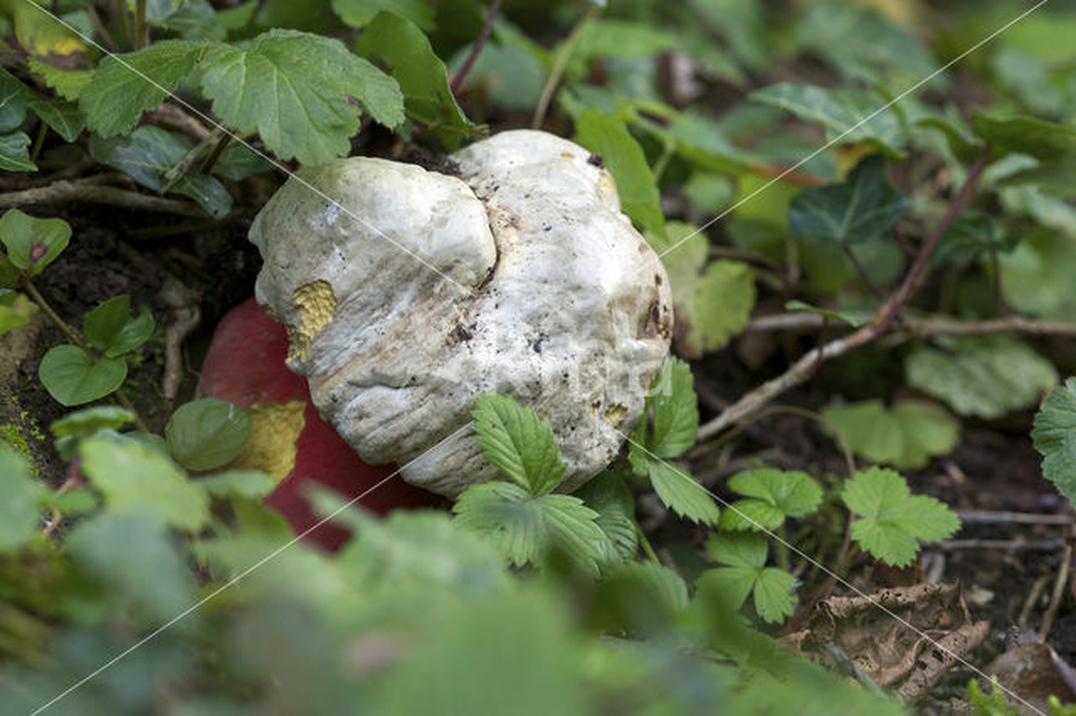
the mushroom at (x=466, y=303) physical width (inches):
5
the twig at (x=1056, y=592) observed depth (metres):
0.50
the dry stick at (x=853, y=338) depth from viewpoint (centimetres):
56
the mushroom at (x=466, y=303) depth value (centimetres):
41
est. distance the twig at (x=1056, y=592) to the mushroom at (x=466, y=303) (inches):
10
